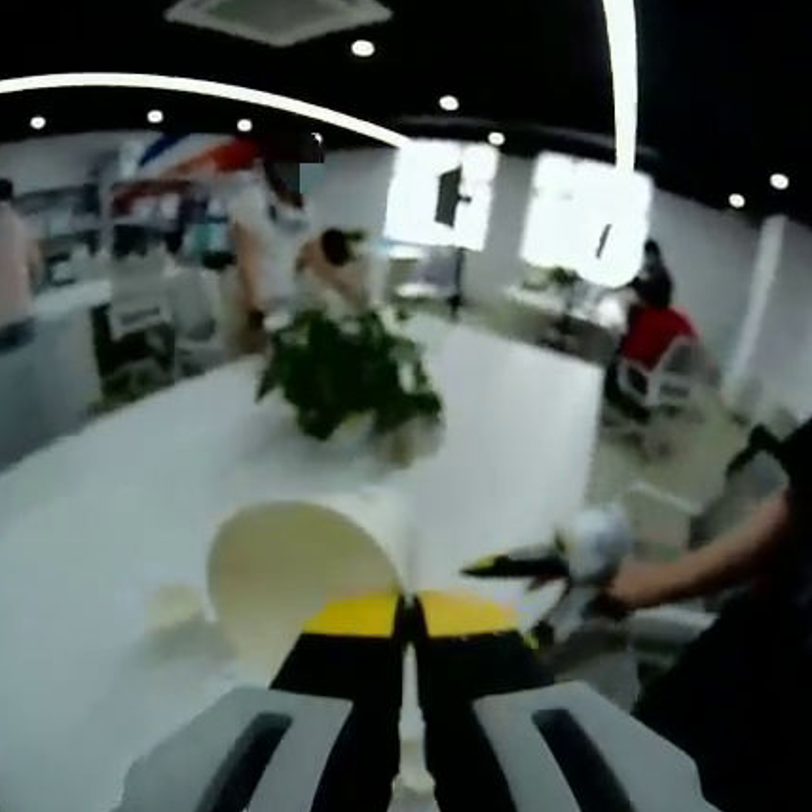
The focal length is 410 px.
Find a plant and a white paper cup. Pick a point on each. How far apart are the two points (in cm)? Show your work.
Plant: at (338, 369), depth ≈ 81.2 cm
White paper cup: at (287, 558), depth ≈ 11.5 cm
Gap across the image ≈ 16.9 cm
Depth gap = 81.2 − 11.5 = 69.7 cm
Distance = √(gap across the image² + depth gap²) = √(16.9² + 69.7²) = 71.7 cm
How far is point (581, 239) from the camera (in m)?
4.616
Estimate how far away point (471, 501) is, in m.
0.850
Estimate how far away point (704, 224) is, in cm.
366.4
